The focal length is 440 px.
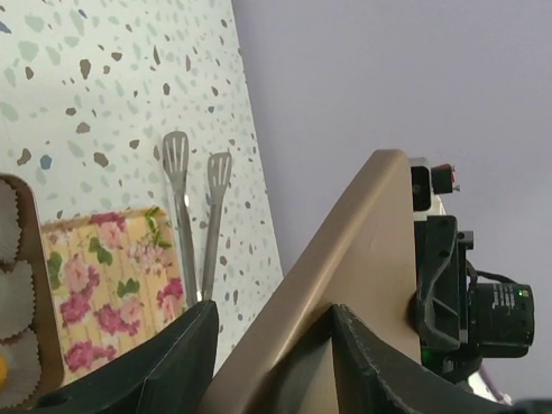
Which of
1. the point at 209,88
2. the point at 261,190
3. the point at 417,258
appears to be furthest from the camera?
the point at 261,190

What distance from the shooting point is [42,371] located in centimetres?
37.4

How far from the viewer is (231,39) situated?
2.724 feet

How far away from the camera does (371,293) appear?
181mm

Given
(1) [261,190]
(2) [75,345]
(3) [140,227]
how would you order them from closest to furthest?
(2) [75,345] → (3) [140,227] → (1) [261,190]

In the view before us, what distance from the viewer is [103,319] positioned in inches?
18.53

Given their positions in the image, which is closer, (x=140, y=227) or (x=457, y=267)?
(x=457, y=267)

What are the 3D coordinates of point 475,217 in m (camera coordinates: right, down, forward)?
(0.353, 0.018, 0.757)

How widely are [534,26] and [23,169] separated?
73.8 centimetres

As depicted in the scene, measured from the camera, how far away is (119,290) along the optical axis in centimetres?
49.6

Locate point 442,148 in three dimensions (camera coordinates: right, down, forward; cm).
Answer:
(29.5, -10.3, 76.7)

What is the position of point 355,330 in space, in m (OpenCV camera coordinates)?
(0.020, 0.031, 0.108)

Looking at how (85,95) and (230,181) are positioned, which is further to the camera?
(230,181)

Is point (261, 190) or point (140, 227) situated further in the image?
point (261, 190)

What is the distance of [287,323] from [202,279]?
53.9 cm

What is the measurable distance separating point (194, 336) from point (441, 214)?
0.893ft

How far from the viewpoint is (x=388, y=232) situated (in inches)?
8.05

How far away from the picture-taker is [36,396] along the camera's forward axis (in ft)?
1.195

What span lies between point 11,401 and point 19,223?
0.476 ft

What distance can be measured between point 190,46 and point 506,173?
559mm

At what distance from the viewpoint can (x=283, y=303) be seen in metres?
0.128

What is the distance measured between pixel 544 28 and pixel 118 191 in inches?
26.62

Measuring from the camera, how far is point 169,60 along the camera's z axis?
2.136 ft
